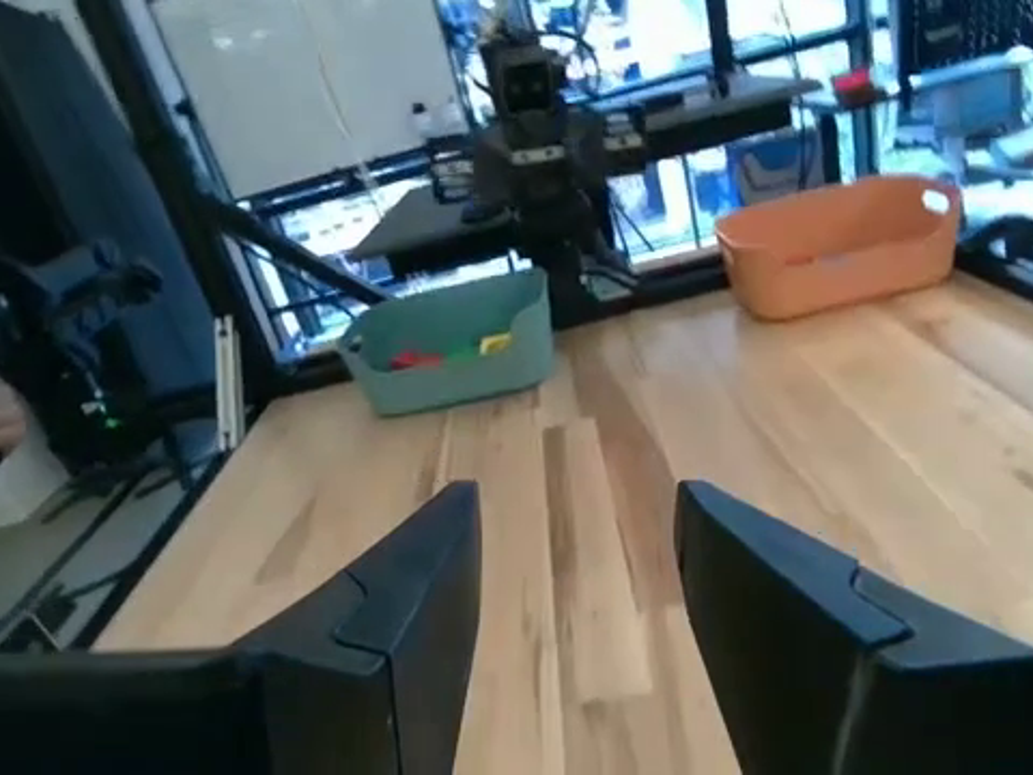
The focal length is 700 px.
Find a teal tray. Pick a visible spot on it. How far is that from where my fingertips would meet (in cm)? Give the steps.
Where the fingertips would meet: pixel (589, 510), depth ≈ 10.9 cm
Teal tray: pixel (437, 321), depth ≈ 74.2 cm
Forward = object depth - fingertip depth = 74.2 - 10.9 = 63.3 cm
Right of the fingertips ≈ -9.9 cm
Down from the fingertips ≈ -9.2 cm
Straight-line distance = sqrt(forward^2 + right^2 + down^2) = sqrt(63.3^2 + (-9.9)^2 + (-9.2)^2) = 64.7 cm
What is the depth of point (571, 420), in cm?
57.8
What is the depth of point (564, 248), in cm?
75.1
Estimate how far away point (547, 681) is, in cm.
34.3
